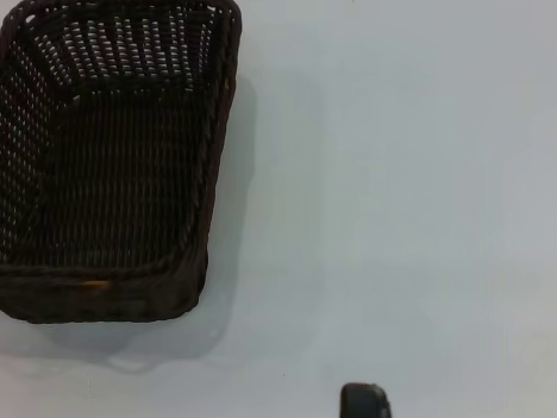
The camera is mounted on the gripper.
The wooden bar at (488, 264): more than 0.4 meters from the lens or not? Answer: I can't tell, because I don't see any wooden bar.
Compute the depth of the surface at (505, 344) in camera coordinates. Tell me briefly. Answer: Looks like 0.504 meters.
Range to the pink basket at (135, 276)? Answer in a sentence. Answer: This photo doesn't show any pink basket.
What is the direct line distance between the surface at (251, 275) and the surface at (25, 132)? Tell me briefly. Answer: Close to 0.226 meters.
